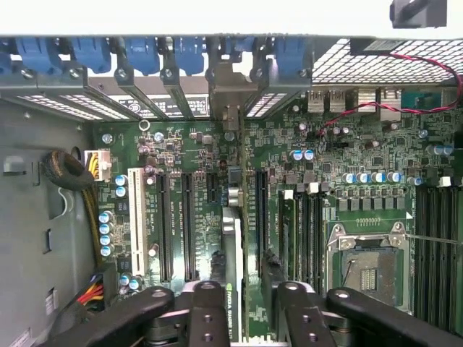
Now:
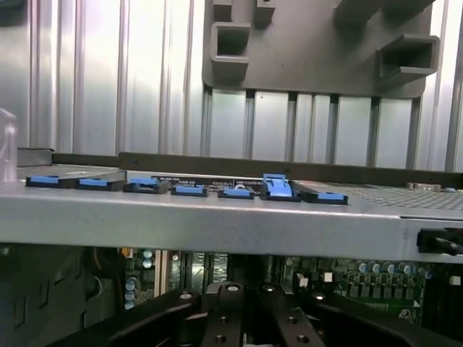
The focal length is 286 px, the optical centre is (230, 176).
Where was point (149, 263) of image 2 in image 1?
[122, 191]
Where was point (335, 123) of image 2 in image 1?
hidden
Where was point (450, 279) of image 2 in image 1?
[439, 181]
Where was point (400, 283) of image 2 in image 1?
[390, 194]
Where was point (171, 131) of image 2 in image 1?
hidden
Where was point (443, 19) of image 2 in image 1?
out of view
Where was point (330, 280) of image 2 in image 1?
[316, 190]
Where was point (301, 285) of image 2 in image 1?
[286, 197]
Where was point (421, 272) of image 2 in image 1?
[410, 181]
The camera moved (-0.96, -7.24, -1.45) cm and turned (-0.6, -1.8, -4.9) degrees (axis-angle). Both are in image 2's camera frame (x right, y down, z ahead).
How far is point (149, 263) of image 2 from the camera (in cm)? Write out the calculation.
Same point in image 1: (122, 191)
Lens distortion: small
With the camera's turn undone = (122, 191) rotated by (0.6, 1.8, 4.9) degrees = (131, 179)
Shift in y = 179 - 263 = -84 px
Pixels from centre = 179 - 176 = 3 px
Depth = (focal length * move down - pixels from centre * move ahead) / shift = (286 * (-7.24) - 3 * (-1.45)) / (-84) = (-2070.64 - (-4.35)) / (-84) = -2066.29 / (-84) = 24.6 cm
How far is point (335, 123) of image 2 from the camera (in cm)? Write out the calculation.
Same point in image 1: hidden, so can't triangulate
Estimated depth: about 26.8 cm
